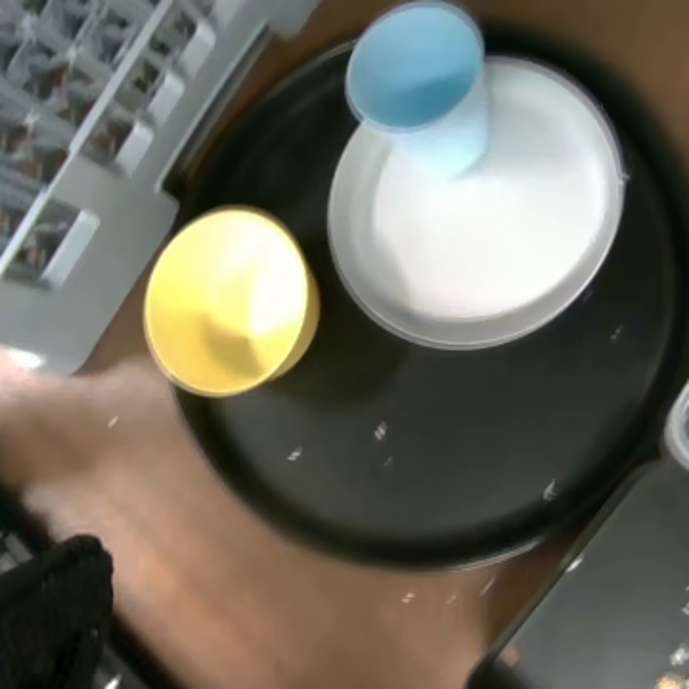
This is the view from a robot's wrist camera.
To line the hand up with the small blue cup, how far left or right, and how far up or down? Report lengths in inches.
right 0 / up 2
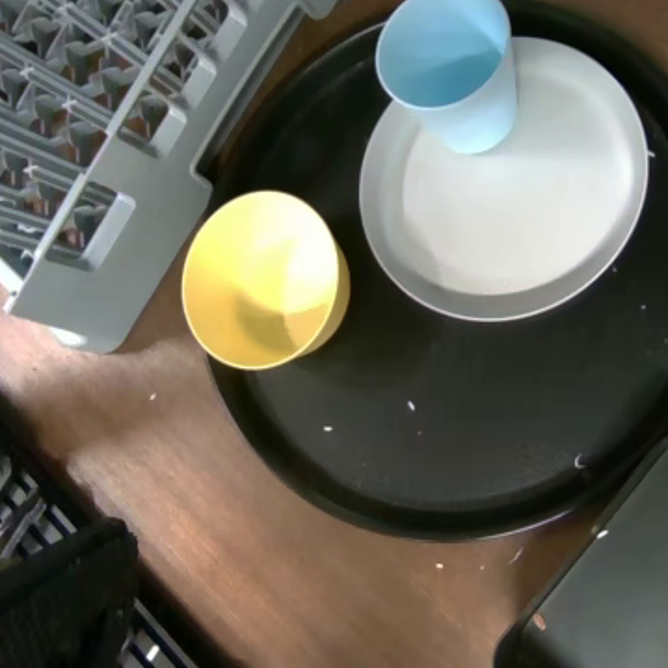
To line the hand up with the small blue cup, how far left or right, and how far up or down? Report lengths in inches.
right 1 / up 3
